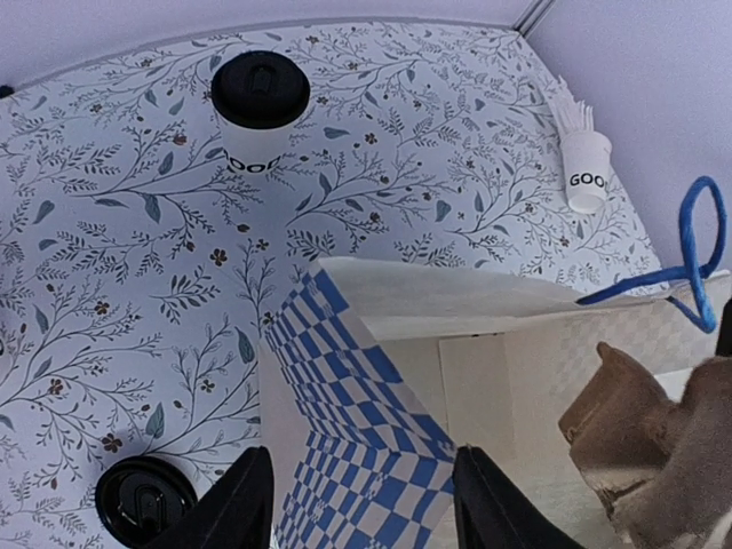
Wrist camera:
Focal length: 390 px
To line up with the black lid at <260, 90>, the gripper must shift left.
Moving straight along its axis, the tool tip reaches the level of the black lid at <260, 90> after 27.2 cm.
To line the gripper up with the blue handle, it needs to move 9.3 cm right.
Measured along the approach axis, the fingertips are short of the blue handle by 1.2 cm.
